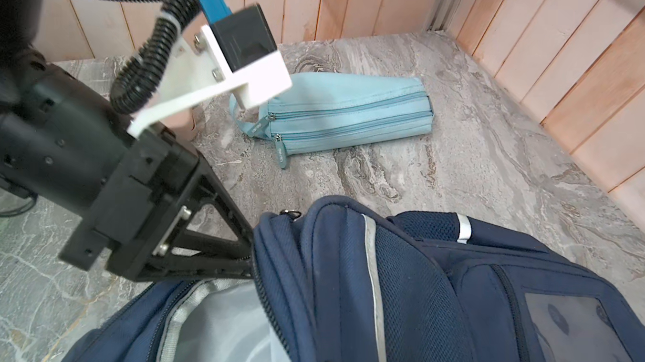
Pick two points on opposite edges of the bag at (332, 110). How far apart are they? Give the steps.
True span ≈ 24.0 cm
Edges: (244, 132), (423, 88)
Span in pixels = √((423 − 244)² + (132 − 88)²) = 184 px
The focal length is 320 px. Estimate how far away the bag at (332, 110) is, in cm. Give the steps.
Distance from the camera = focal length × true span / span in pixels = 320 × 24.0 / 184 = 41.7 cm
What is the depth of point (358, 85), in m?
0.41
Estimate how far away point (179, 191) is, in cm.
16.0
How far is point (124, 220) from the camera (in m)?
0.14
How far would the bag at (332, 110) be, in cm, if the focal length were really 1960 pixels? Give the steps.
Distance from the camera = focal length × true span / span in pixels = 1960 × 24.0 / 184 = 255.7 cm
